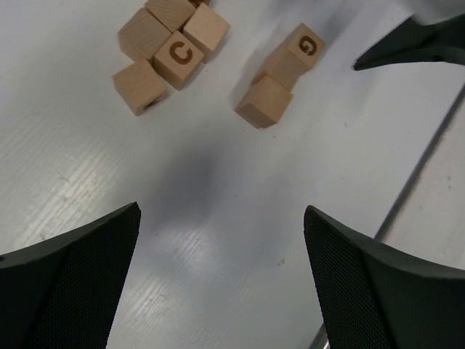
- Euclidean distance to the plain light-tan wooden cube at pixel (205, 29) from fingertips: 0.164 meters
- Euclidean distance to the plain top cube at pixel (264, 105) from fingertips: 0.119 meters
